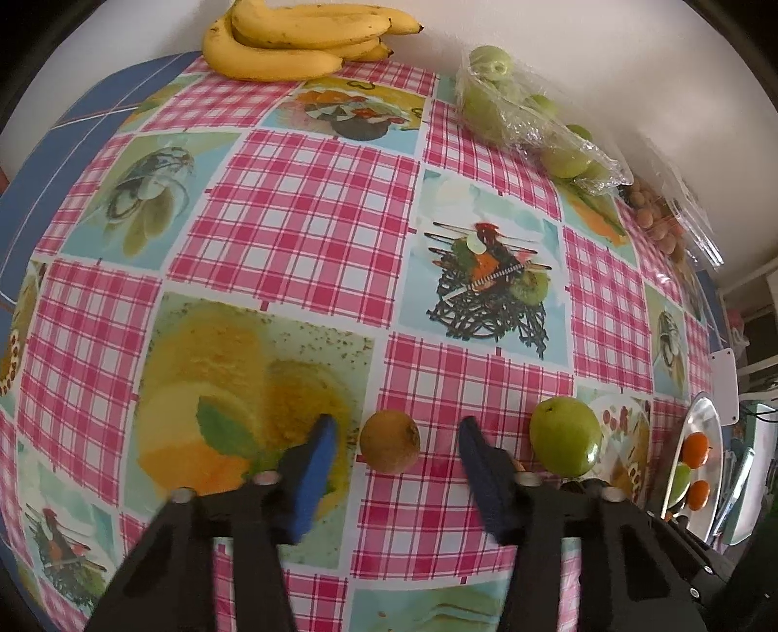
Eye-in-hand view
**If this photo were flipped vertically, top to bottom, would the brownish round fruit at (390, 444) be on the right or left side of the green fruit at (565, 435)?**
left

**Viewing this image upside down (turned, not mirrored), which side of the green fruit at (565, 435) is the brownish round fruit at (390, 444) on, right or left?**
right

